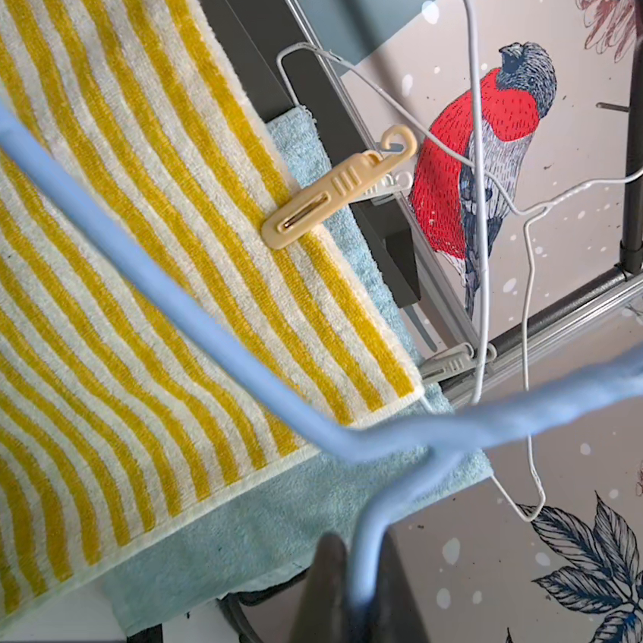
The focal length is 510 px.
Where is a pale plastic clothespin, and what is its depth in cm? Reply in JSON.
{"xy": [362, 169], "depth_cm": 19.7}
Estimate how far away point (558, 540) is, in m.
0.723
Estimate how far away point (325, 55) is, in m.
0.493
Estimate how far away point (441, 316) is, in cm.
78.8
